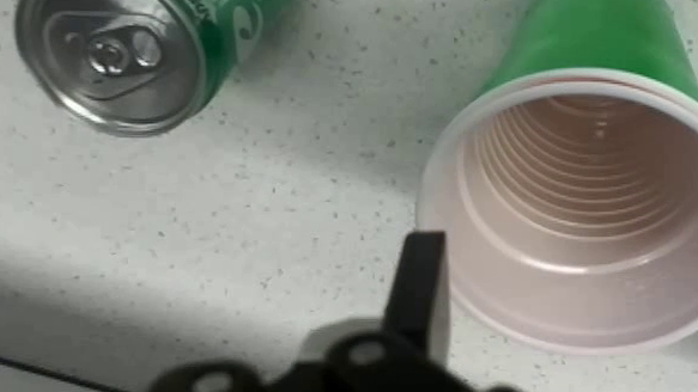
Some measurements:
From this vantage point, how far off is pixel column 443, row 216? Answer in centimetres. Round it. 24 cm.
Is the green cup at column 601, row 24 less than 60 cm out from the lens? Yes.
